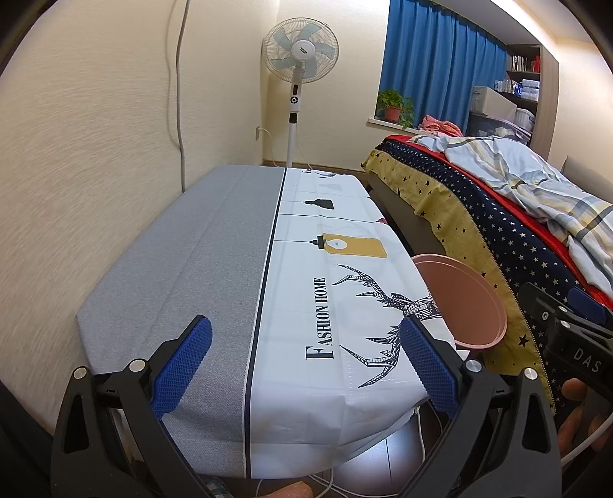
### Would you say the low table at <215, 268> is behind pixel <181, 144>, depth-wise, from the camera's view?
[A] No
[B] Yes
A

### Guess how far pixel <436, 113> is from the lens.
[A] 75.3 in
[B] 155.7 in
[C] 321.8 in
A

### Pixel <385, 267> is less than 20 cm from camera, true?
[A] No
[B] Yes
A

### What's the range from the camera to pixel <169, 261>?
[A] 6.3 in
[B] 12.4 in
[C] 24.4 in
B

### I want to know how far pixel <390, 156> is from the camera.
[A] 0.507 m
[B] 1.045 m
B

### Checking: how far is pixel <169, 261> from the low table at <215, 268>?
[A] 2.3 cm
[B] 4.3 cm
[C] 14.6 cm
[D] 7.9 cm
D

